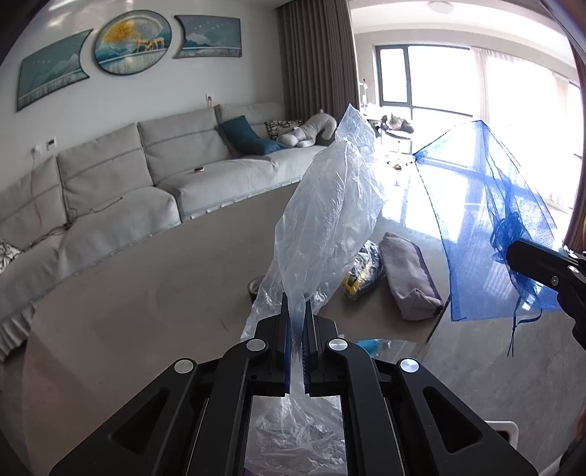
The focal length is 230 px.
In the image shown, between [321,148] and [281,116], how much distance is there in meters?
0.809

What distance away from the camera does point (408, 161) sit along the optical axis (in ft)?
10.477

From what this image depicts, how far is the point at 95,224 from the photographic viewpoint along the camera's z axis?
85.3 centimetres

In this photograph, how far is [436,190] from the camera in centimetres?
13.7

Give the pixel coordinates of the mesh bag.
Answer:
[491,220]

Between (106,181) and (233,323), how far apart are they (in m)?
1.606

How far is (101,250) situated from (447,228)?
1288 mm

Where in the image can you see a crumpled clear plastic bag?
(330,212)

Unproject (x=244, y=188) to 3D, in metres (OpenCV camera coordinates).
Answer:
(-0.307, -0.319, 1.426)

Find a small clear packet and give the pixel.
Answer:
[386, 347]

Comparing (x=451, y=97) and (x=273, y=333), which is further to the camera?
(x=451, y=97)

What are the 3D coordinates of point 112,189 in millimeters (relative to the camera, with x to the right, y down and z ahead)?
(-1260, -353, 1229)

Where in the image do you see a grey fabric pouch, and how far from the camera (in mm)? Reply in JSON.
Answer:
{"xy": [408, 276], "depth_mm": 314}

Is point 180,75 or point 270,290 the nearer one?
point 270,290

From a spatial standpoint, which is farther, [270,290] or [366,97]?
[366,97]

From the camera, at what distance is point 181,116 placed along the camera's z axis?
5.281 feet

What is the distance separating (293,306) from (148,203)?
4.104 ft

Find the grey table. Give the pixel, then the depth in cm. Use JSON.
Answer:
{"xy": [143, 313], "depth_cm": 32.1}

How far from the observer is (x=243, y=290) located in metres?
0.369

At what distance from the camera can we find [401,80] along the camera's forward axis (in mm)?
2967

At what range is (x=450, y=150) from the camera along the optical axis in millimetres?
122

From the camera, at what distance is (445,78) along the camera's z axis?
2.408m
